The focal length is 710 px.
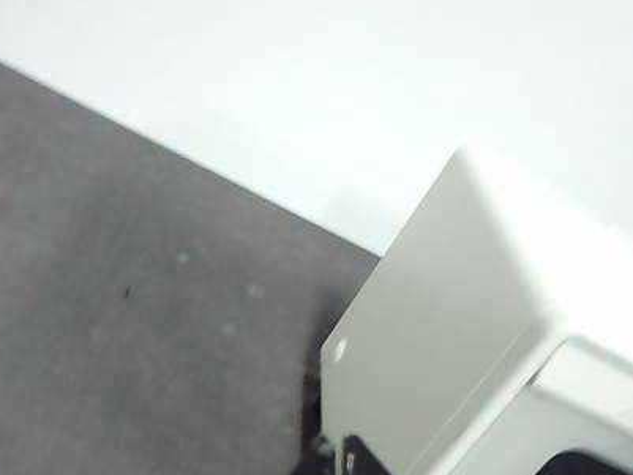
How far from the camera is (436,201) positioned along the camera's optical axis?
16.63 inches

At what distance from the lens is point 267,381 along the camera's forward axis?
1.613 ft

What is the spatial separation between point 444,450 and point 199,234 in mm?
376

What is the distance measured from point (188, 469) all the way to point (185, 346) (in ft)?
0.35

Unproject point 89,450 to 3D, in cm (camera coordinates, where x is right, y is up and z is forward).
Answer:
(-11.5, -10.8, 36.1)

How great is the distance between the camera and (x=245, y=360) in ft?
1.64

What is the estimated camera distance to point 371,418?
36.4cm

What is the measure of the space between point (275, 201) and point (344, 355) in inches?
12.92

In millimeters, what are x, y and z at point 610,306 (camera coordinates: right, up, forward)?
(123, -29, 295)

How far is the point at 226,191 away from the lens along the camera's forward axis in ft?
2.37

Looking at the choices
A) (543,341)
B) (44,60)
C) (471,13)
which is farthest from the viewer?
(44,60)

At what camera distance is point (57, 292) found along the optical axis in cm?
45.5

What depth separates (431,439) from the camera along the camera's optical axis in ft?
0.99

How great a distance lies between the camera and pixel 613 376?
267 mm

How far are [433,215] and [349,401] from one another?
118 mm

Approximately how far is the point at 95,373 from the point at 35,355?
3.3 cm

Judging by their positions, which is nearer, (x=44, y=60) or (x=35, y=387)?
(x=35, y=387)

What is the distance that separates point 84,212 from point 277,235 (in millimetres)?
199

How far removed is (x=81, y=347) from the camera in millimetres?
423

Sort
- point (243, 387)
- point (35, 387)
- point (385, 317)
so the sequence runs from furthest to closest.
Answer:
point (243, 387)
point (385, 317)
point (35, 387)

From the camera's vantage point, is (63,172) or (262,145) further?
(262,145)

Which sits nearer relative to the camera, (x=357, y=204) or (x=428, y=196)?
(x=428, y=196)

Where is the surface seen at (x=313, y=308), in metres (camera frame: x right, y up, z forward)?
(-0.003, -0.061, 0.615)
